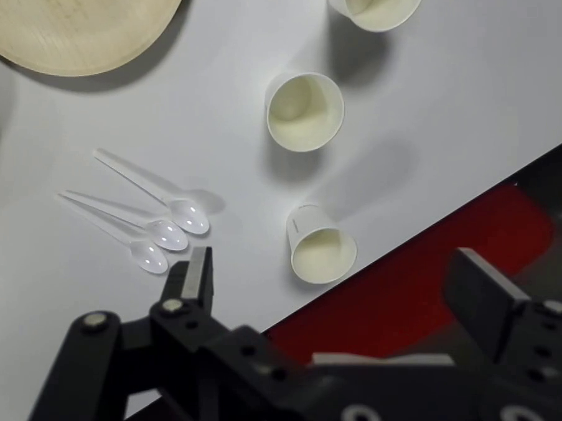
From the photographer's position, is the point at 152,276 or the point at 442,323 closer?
the point at 152,276

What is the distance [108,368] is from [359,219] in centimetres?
52.9

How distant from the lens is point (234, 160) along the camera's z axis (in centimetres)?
52.3

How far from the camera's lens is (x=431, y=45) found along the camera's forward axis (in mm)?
511

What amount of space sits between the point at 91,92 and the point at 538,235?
0.694m

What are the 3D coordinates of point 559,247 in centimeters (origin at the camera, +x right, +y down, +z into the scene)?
(68.2, 9.2, 111.9)

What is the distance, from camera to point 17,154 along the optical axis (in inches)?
18.34

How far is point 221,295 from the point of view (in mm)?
608

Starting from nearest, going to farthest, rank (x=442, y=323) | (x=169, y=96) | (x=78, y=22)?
(x=78, y=22) < (x=169, y=96) < (x=442, y=323)

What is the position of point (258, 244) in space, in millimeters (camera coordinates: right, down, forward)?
(-32, 47, 582)

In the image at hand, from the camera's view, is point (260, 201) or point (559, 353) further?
point (260, 201)

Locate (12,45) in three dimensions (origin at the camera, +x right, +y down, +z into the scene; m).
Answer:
(-0.270, -0.167, 0.406)

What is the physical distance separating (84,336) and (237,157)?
0.434m

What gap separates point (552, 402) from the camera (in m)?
0.078

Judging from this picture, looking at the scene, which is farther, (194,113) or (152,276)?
(152,276)

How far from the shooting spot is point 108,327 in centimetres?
10.3

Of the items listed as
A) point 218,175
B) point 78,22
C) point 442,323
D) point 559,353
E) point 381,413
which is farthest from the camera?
point 442,323

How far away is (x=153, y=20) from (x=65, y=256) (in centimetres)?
31.7

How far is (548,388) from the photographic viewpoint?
0.082 metres

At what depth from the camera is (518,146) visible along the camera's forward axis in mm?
597

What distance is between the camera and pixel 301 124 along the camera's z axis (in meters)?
0.499

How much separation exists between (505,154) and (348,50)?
0.268 m

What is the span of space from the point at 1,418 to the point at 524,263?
2.812 feet
